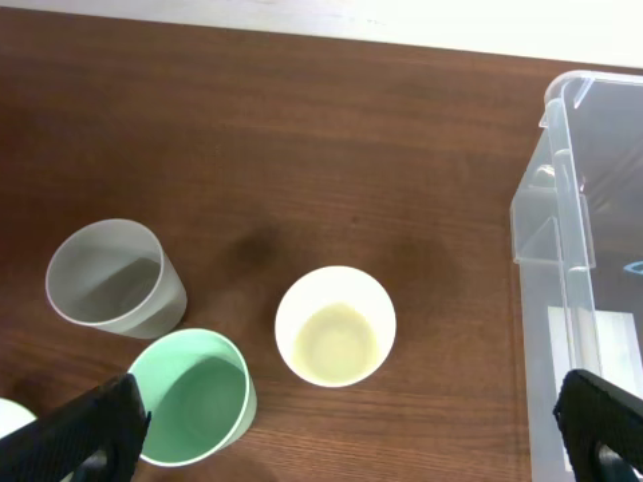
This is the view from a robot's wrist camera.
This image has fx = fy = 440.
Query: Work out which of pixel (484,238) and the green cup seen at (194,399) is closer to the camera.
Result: Going with the green cup seen at (194,399).
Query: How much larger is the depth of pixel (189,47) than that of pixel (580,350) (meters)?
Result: Just about 0.306 m.
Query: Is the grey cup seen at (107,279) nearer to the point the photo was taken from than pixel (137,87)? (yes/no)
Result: yes
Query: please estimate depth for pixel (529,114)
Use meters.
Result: It's 0.454 m away.
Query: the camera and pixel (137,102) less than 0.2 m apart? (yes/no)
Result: no
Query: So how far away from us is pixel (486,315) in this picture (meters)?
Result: 0.360 m from the camera.
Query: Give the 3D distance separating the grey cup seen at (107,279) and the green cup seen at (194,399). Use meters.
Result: Around 0.119 m, point to point.
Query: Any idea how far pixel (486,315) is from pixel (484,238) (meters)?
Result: Close to 0.073 m.
